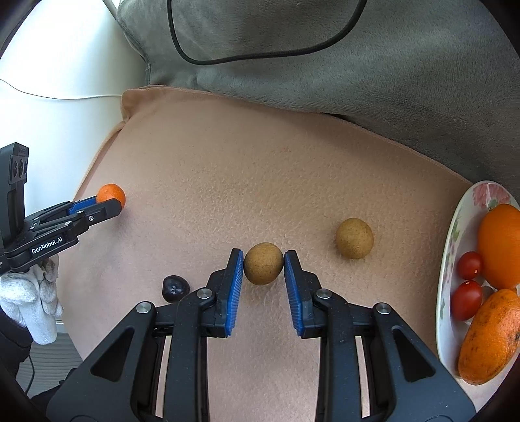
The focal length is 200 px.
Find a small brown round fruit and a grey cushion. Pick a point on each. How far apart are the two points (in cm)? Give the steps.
Small brown round fruit: at (263, 264), depth ≈ 10.9 cm
Grey cushion: at (357, 65), depth ≈ 9.8 cm
Offset across the image ≈ 14.2 cm
Depth offset = 10.9 - 9.8 = 1.1 cm
Straight-line distance = sqrt(offset across the image^2 + depth offset^2) = sqrt(14.2^2 + 1.1^2) = 14.2 cm
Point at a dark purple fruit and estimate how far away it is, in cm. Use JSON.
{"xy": [175, 289], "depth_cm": 13.9}
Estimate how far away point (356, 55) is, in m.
0.095
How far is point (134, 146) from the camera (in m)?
0.241
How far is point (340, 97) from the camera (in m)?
0.125
